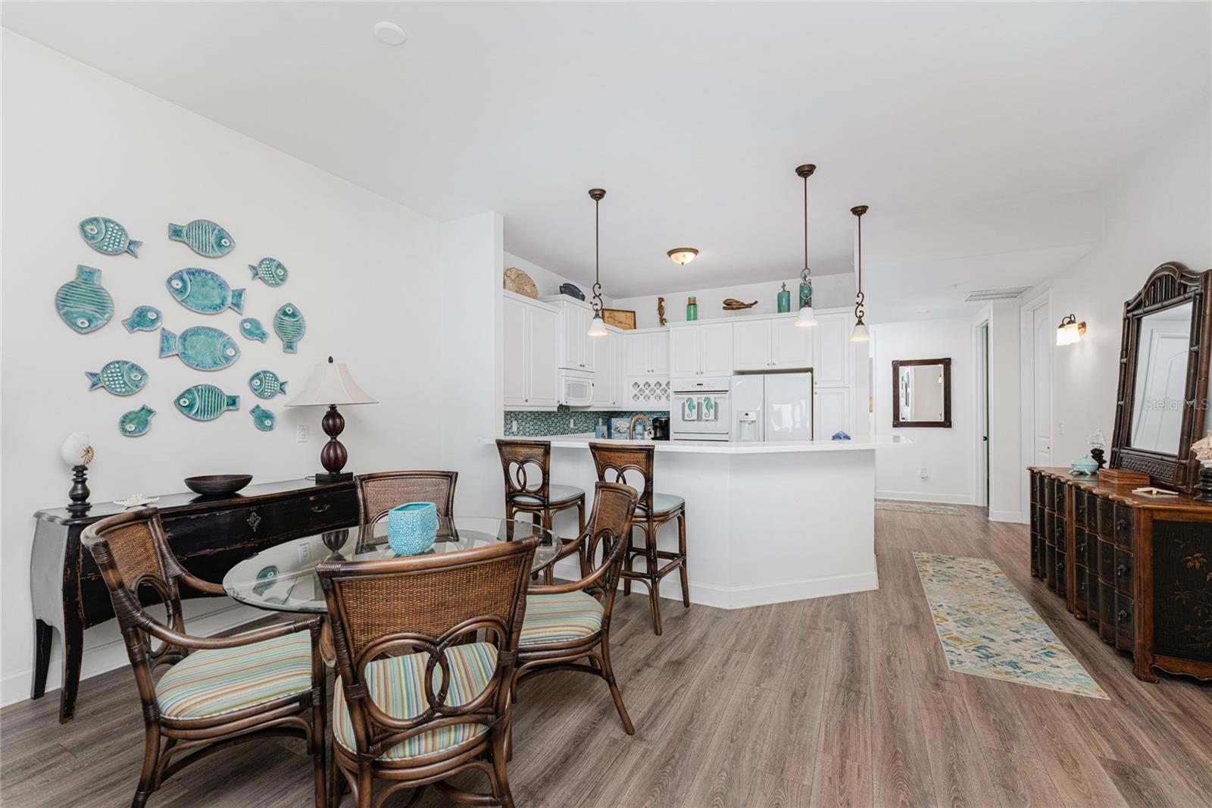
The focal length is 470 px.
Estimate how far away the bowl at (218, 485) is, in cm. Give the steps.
Edges: (183, 481), (253, 478)
Actual size ~ 39.4 cm
Size in the image = sqrt((253 - 183)**2 + (481 - 478)**2) = 70 px
Depth = focal length * actual size / size in the image = 470 * 39.4 / 70 = 264.5 cm
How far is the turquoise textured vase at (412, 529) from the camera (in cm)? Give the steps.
Edges: (412, 502), (412, 555)
Actual size ~ 22.3 cm
Size in the image = 555 - 502 = 53 px
Depth = focal length * actual size / size in the image = 470 * 22.3 / 53 = 197.8 cm
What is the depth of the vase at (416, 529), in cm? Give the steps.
Edges: (412, 502), (412, 555)
Actual size ~ 22.3 cm
Size in the image = 555 - 502 = 53 px
Depth = focal length * actual size / size in the image = 470 * 22.3 / 53 = 197.8 cm
